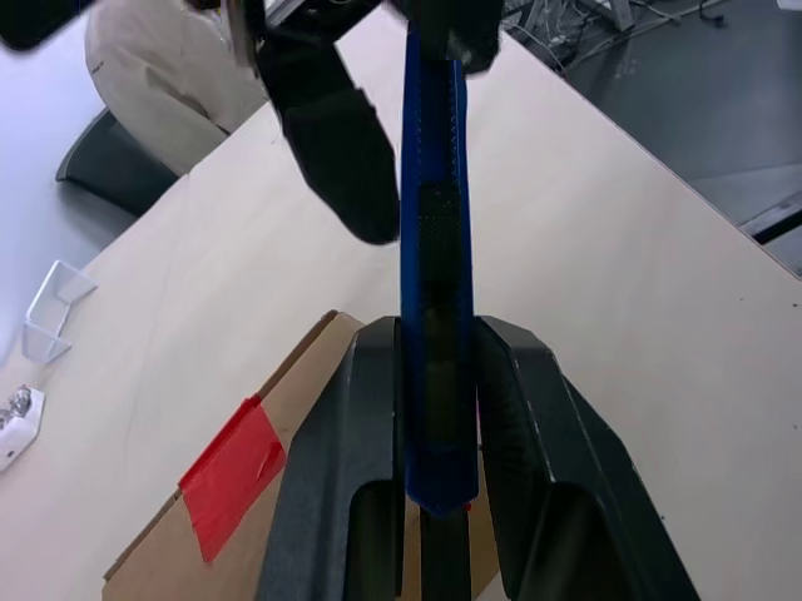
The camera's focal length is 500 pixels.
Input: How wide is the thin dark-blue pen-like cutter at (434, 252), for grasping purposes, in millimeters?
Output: Approximately 13 millimeters.
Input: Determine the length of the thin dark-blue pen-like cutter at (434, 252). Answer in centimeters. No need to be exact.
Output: Roughly 9 centimeters.
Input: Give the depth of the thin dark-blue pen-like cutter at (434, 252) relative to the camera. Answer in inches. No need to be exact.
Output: Looks like 4 inches.
